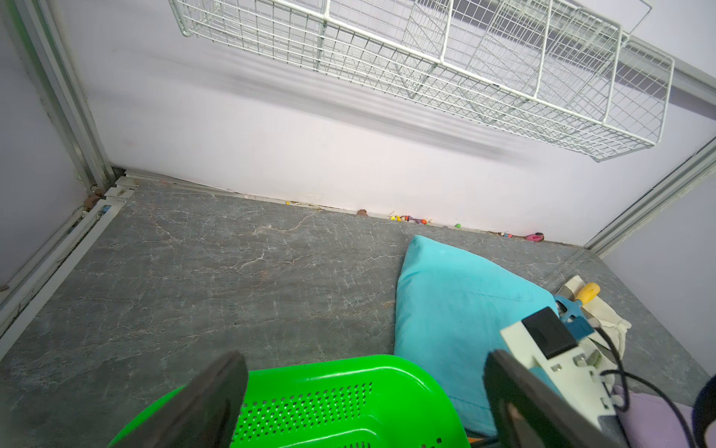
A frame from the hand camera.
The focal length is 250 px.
Relative to the camera, the spot at pixel column 475, row 153 is deeper than the spot at pixel column 132, row 338 by 9.5 inches.
The distance separating the spot at pixel column 132, row 338 and the spot at pixel column 76, row 232 is roughly 7.7 inches.
distance from the spot at pixel column 631, row 175 to the spot at pixel column 475, row 153 is roughly 17.3 inches
Of the spot at pixel column 280, row 99 and the spot at pixel column 631, row 175, the one farther from the camera is the spot at pixel column 631, row 175.
The estimated depth of the spot at pixel column 260, row 186 from the camera is 19.2 inches.
Measured point to point, the spot at pixel column 260, row 186 and the spot at pixel column 280, row 99 are 6.4 inches apart.
For the spot at pixel column 76, row 232 versus the spot at pixel column 441, row 185, closer to the camera is the spot at pixel column 76, row 232.
